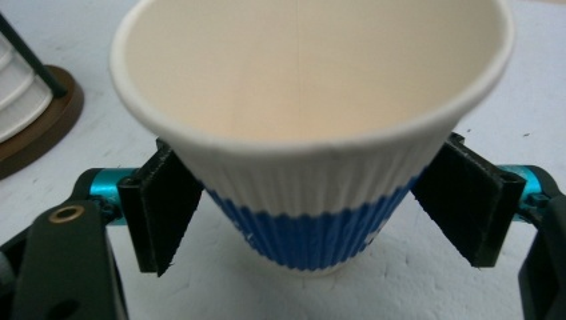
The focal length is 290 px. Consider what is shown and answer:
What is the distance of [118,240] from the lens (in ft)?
0.42

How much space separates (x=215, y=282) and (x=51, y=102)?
0.521 feet

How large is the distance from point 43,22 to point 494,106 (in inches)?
15.58

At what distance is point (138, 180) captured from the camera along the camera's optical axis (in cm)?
6.9

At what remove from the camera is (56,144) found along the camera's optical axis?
17.3 cm

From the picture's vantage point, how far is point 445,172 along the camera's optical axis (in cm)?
8.1

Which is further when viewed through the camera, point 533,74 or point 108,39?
point 108,39

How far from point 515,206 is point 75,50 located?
310 mm

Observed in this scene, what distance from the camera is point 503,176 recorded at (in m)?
0.07

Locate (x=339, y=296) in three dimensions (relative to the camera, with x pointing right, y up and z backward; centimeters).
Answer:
(2.1, -5.2, -10.8)

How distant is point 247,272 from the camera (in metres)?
0.12

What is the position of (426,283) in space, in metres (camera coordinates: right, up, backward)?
(0.054, -0.047, -0.109)

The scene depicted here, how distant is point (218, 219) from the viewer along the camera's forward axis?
0.13m

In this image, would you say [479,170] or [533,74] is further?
[533,74]

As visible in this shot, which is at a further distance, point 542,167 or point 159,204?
point 542,167

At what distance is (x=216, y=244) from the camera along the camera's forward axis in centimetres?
12.5

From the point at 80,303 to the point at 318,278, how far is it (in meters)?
0.09

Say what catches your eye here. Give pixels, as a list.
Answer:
- single blue-and-white ribbed cup (310, 134)
